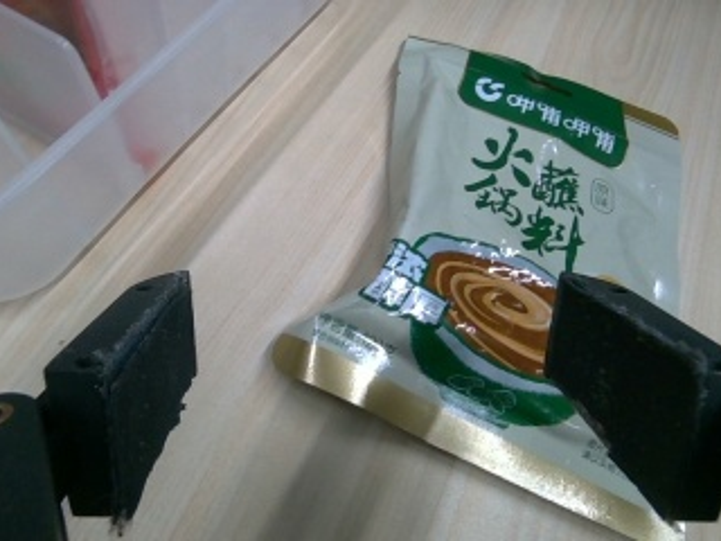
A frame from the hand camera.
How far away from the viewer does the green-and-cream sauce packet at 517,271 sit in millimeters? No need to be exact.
161 millimetres

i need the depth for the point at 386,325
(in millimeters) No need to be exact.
138 millimetres

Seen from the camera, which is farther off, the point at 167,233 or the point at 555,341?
the point at 167,233

